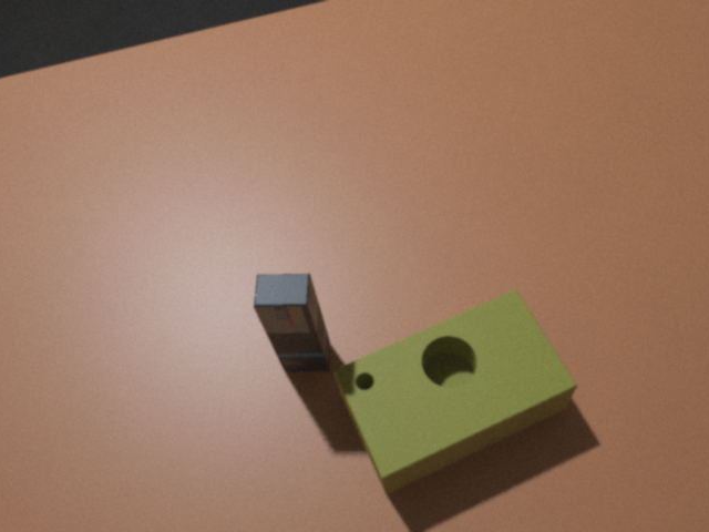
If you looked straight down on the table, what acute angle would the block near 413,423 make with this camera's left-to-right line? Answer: 23°
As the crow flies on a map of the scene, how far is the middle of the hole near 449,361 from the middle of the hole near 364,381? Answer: 4cm
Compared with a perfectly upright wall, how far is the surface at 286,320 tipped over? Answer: 0°
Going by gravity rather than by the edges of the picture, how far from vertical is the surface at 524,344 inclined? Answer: 90°
